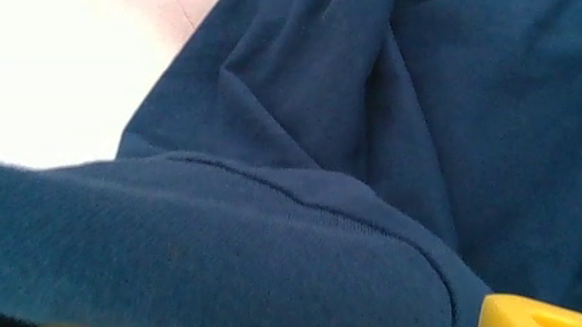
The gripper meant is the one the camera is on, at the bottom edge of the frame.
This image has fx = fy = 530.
Query: Are my finger tips less than 400 mm off from the cloth at (465,89)? (Y/N)
Result: Y
